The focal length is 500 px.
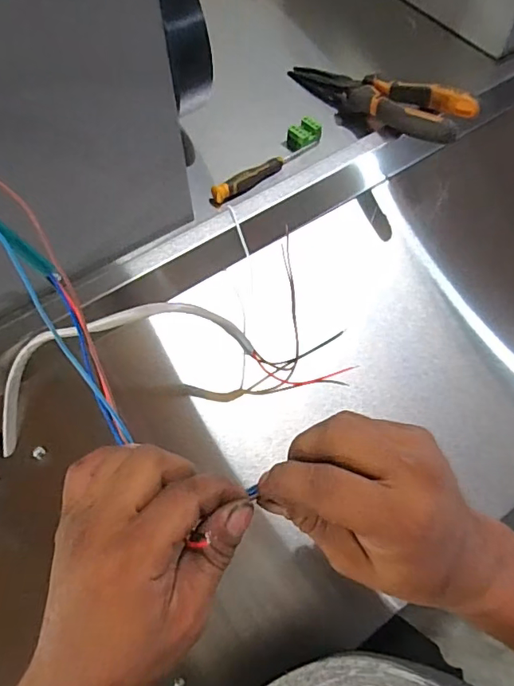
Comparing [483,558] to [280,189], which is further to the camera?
[280,189]

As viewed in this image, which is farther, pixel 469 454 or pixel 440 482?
pixel 469 454

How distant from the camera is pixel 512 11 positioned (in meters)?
0.539

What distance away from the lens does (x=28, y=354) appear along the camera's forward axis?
1.266ft

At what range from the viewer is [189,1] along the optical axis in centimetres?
38.2

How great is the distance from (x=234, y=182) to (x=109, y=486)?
0.313 metres

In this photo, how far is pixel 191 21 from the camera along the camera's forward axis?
1.269 ft

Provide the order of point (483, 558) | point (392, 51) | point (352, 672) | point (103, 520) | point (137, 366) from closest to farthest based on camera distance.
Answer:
point (103, 520) < point (483, 558) < point (352, 672) < point (137, 366) < point (392, 51)

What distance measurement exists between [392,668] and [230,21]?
891 millimetres

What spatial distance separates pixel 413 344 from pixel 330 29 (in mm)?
551

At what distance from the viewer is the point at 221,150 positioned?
3.063ft

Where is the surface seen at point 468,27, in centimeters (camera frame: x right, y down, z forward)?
(25.0, -37.3, 59.0)

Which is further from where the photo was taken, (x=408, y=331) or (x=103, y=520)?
(x=408, y=331)

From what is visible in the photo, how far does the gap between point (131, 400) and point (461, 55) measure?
1.875 feet

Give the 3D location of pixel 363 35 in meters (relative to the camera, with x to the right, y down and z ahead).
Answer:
(0.153, -0.441, 0.716)

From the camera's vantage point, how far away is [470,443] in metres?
0.490

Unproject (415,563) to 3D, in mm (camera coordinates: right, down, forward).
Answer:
(75, 104, 235)

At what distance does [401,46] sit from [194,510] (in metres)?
0.693

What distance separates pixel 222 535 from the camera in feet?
0.797

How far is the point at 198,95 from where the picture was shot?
435 mm

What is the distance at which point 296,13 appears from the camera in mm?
805

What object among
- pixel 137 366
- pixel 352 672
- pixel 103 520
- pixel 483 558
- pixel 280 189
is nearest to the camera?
pixel 103 520

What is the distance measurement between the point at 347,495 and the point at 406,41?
26.25 inches
